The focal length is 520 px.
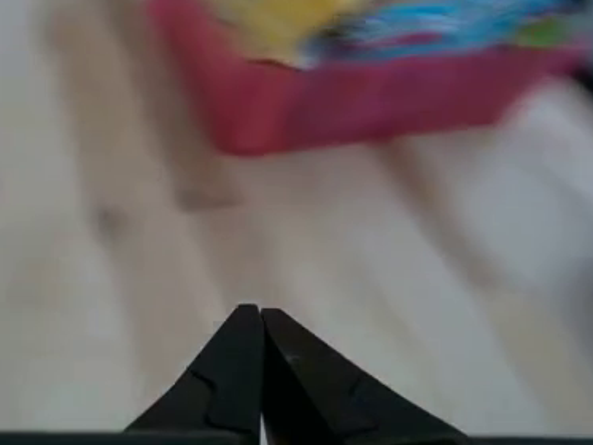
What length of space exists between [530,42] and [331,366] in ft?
0.983

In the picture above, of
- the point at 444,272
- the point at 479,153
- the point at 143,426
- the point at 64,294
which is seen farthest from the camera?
the point at 479,153

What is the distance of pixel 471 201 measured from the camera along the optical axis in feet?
1.101

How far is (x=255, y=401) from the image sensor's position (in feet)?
0.214

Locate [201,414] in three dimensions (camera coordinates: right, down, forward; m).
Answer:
(-0.011, 0.023, 0.060)

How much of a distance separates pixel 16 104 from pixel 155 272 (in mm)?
136

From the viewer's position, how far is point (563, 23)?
323 millimetres

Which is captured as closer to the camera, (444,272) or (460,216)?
(444,272)

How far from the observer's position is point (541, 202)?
0.354 metres

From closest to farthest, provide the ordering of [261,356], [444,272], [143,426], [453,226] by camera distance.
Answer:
[143,426] < [261,356] < [444,272] < [453,226]

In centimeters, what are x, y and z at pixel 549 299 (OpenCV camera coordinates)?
(13.4, 4.2, 30.2)

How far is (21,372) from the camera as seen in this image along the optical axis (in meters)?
0.189

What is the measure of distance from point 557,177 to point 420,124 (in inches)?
4.01

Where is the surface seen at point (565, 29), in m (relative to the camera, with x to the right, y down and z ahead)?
(0.151, -0.110, 0.328)

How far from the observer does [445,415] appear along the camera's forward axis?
238 millimetres

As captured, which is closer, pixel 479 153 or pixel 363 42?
pixel 363 42

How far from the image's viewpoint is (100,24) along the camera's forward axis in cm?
34.3

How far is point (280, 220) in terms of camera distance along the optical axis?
0.280 m

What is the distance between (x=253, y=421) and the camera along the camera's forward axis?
0.061 metres

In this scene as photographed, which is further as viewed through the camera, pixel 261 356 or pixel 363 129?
pixel 363 129

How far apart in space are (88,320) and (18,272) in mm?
40

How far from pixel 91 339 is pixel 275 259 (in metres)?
0.099

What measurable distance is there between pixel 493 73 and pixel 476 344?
16.4 cm
